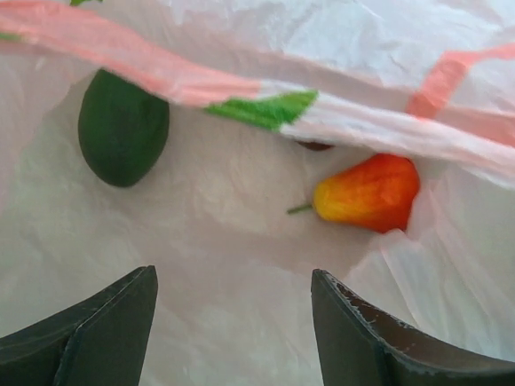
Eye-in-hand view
Prompt: Suppose the orange-red mango is dragged straight away from the dark green avocado. Which way does it move in the camera's view, right or left?
Response: right

Prompt: With y pointing up, when moving the mouse from the orange-red mango to the dark green avocado, is the vertical offset negative or positive?
Response: positive

Prompt: In image pixels, stepping by dx = x of the orange-red mango minus x of the dark green avocado moves you which way, left or right?
Response: right

